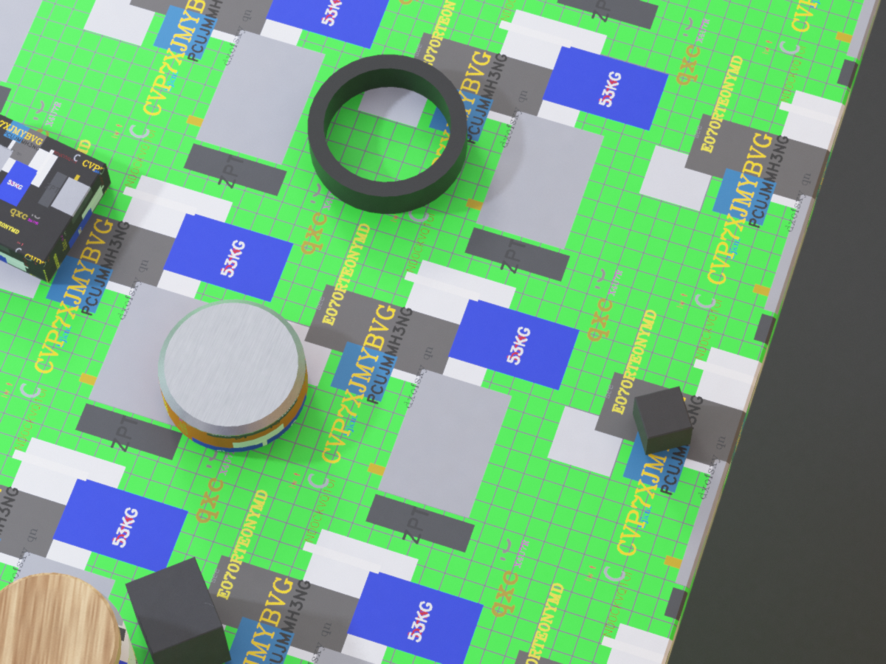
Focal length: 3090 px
1. What depth does the camera see the can seen at <232, 375> at? Round it.
1.8 meters
2. What's the distance from my viewpoint to the cube seen at <662, 420>? Round it.
1.8 meters
3. Range to the block seen at <179, 616>? Round it.
1.7 meters
4. From the camera, how far is the point at <479, 577>? Round it.
1.8 meters
5. Depth of the point at <77, 10> from the viewer? Round it.
1.9 meters
6. How far from the camera would you say the point at <262, 445> is? Round it.
1.8 meters
